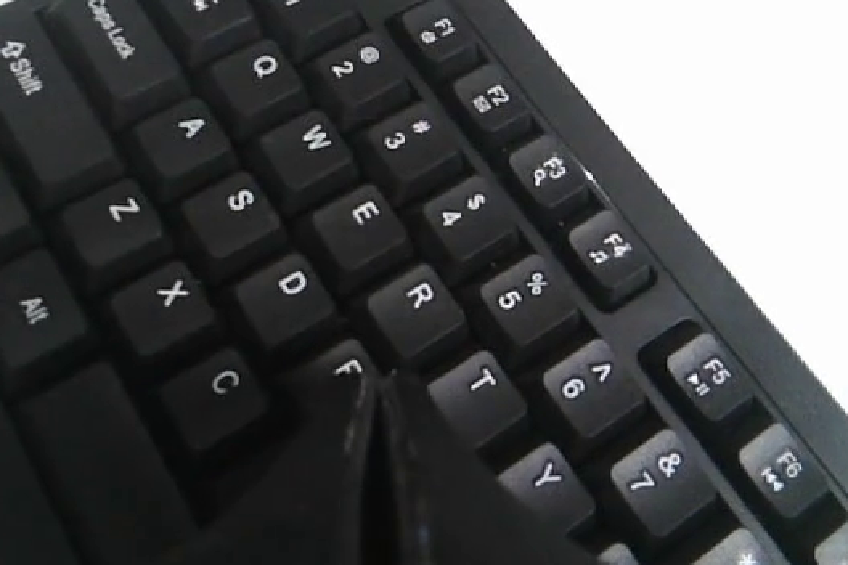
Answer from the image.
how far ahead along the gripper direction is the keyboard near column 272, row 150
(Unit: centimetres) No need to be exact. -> approximately 5 centimetres
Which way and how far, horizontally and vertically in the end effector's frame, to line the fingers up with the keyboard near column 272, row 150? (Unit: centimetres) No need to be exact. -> 2 centimetres left, 4 centimetres up
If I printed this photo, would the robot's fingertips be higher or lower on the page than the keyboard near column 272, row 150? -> lower
